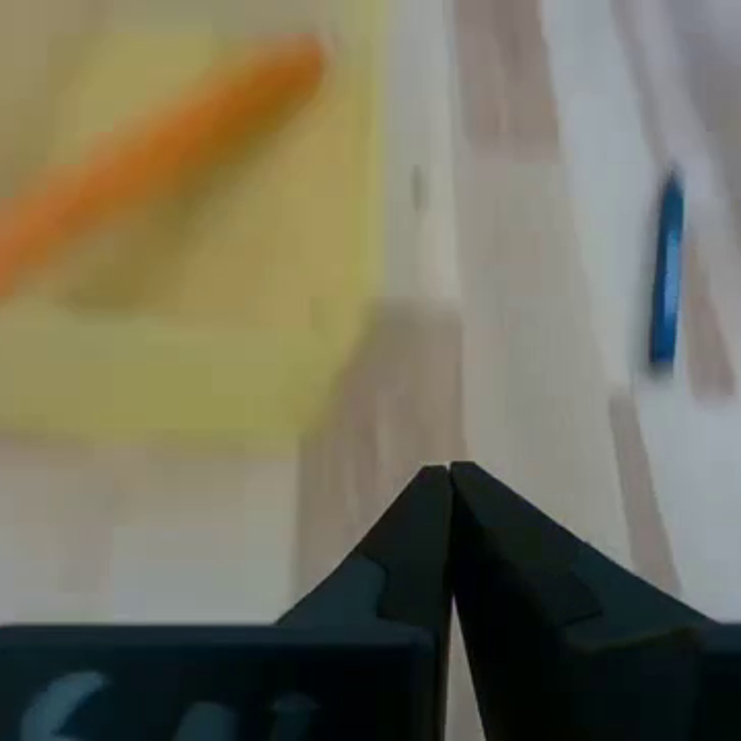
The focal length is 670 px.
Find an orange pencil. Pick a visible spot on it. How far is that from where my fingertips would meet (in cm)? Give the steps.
Where the fingertips would meet: pixel (445, 493), depth ≈ 11.0 cm
Orange pencil: pixel (192, 134), depth ≈ 20.6 cm
Ahead = object depth − fingertip depth = 20.6 − 11.0 = 9.6 cm
Right of the fingertips ≈ -6.9 cm
Down from the fingertips ≈ -9.4 cm
Distance = √(ahead² + right² + down²) = √(9.6² + (-6.9)² + (-9.4)²) = 15.1 cm
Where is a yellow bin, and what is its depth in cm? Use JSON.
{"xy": [204, 258], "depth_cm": 20.5}
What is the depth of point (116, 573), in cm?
15.9
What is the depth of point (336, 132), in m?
0.236
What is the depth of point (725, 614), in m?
0.174
